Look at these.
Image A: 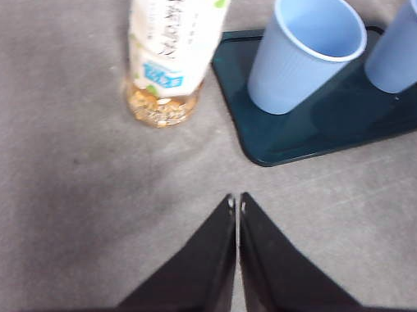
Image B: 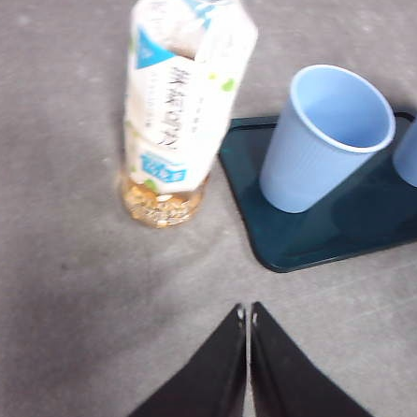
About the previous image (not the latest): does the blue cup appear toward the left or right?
right
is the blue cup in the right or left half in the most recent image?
right
